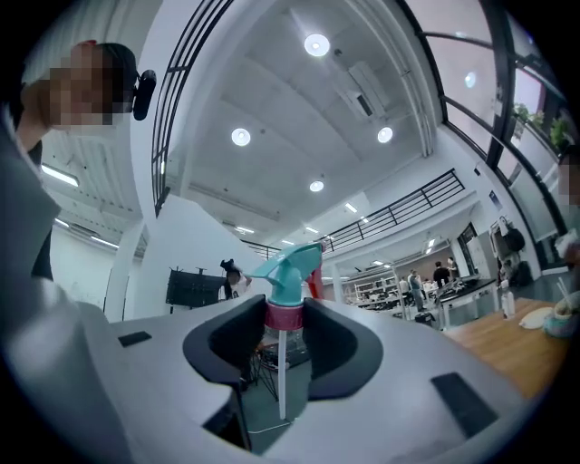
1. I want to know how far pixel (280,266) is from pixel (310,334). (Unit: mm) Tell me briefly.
About 53 mm.
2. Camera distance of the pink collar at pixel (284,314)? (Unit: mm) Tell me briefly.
Its depth is about 88 mm.
